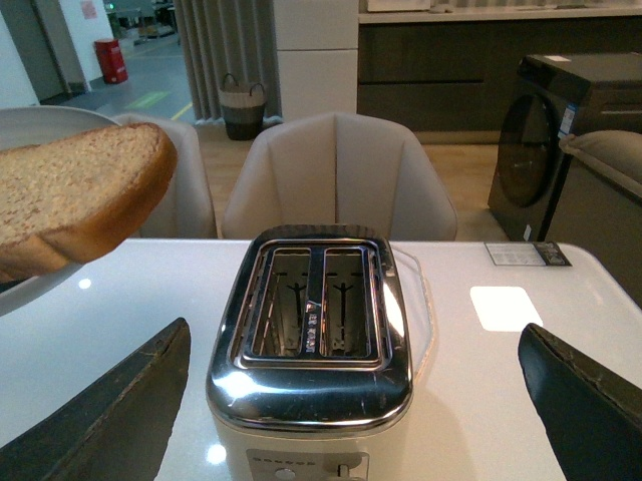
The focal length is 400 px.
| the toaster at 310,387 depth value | 10.7 inches |
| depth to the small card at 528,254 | 28.5 inches |
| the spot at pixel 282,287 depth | 15.8 inches |
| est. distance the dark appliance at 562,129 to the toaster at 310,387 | 69.1 inches |
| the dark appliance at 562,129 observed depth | 63.3 inches |
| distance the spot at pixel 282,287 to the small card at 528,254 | 20.8 inches |
